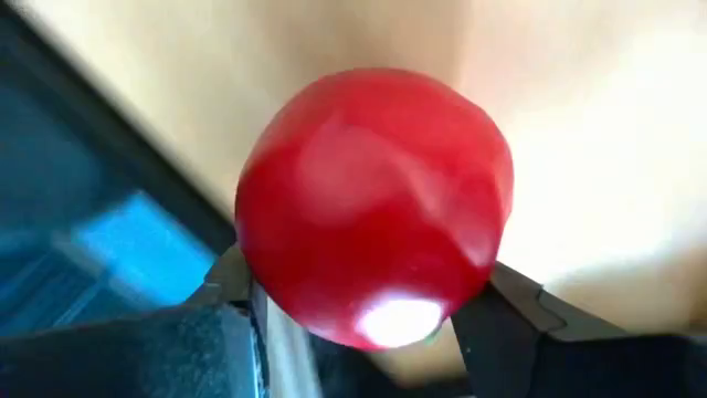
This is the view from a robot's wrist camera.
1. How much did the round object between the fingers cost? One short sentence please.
I can't tell its price from a photo.
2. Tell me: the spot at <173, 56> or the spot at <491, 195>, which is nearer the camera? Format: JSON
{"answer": "spot at <491, 195>"}
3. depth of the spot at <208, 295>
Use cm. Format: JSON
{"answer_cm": 7}
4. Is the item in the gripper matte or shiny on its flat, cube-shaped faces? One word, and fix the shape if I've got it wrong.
Round
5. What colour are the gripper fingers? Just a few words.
Black or dark grey
